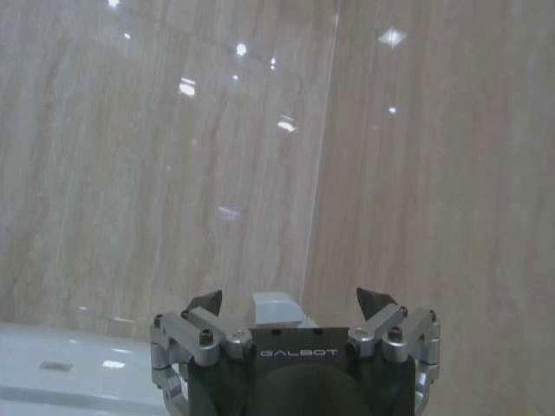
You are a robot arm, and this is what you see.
need distance the spot at (338, 104) to the spot at (156, 301)
[m] My estimate is 0.581 m.
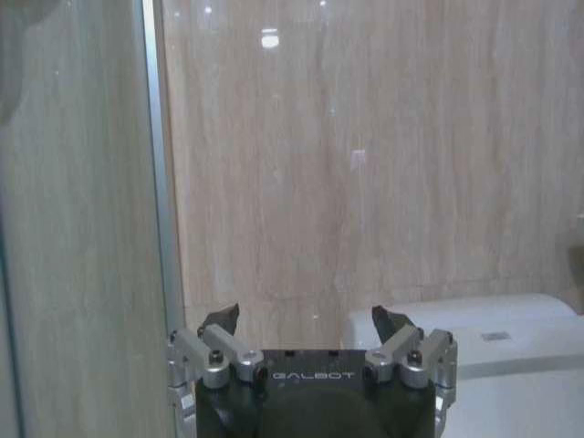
need distance the spot at (95, 300) to the spot at (318, 69)
[m] My estimate is 0.623 m.
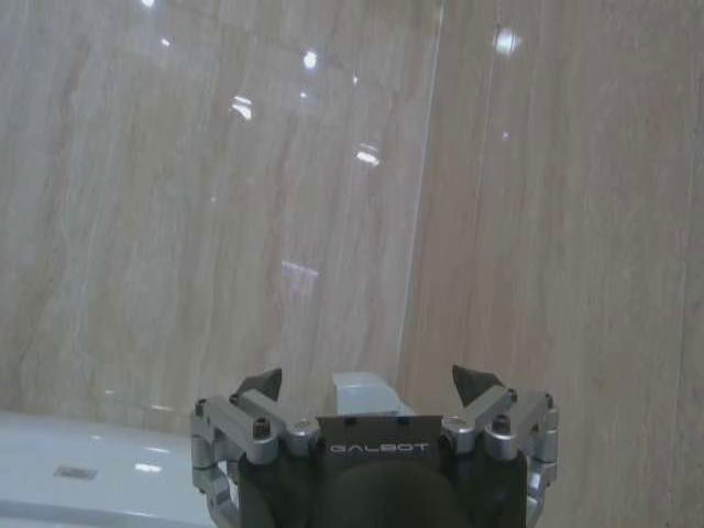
need distance the spot at (77, 449) to the spot at (55, 188)
[m] My estimate is 0.374 m.
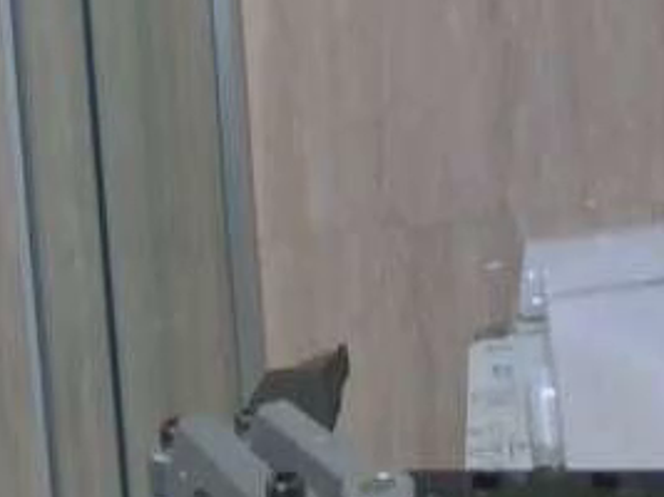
need distance the spot at (162, 349) to the spot at (518, 237)
[m] My estimate is 0.456 m.
